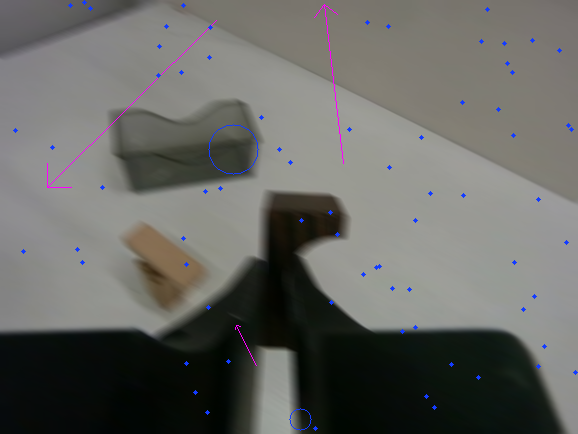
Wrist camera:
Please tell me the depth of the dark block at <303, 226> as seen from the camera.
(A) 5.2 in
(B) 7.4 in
(A)

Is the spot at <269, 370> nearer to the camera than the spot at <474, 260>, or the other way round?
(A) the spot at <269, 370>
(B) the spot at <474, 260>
(A)

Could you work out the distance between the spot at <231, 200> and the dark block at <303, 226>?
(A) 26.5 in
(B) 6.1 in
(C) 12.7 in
(C)

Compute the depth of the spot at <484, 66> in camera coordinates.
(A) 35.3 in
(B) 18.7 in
(B)

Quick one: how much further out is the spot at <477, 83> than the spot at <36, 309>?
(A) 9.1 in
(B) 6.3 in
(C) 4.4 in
(B)

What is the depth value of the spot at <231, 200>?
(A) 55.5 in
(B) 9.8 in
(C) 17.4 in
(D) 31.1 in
(C)

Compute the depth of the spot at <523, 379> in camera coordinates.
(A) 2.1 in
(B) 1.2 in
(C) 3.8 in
(B)

